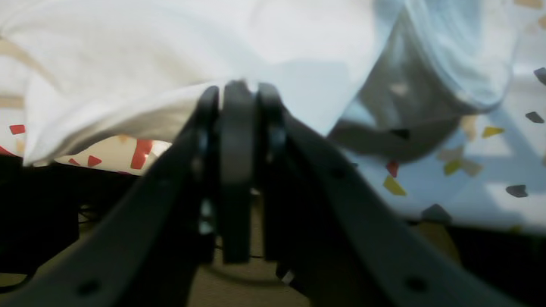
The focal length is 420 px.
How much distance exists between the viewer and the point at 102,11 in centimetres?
19.3

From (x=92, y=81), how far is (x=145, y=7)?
43 millimetres

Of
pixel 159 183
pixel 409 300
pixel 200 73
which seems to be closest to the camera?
pixel 409 300

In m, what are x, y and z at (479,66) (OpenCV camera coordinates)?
(0.098, -0.042, 0.200)

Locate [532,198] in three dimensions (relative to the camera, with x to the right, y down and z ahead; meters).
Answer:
(0.129, 0.022, 0.216)

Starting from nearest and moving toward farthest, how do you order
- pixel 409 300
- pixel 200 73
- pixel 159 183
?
pixel 409 300 → pixel 159 183 → pixel 200 73

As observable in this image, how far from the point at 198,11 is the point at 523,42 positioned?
6.25 inches

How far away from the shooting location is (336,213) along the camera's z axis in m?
0.073

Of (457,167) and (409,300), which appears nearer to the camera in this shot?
(409,300)

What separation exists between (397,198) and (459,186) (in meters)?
0.031

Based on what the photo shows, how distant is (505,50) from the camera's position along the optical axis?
0.664ft

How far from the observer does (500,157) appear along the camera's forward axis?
0.214 m

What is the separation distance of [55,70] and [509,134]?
0.224m

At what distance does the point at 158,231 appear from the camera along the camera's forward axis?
0.069 meters

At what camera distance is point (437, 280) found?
60 millimetres

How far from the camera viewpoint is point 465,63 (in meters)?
0.198

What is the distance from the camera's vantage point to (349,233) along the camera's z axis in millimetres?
68

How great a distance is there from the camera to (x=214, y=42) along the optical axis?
17.5cm

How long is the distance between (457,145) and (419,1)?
76 mm

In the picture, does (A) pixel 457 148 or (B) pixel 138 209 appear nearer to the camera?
(B) pixel 138 209

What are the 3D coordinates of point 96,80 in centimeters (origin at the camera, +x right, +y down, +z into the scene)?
(-8.3, -3.4, 18.7)

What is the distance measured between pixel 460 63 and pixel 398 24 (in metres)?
0.037
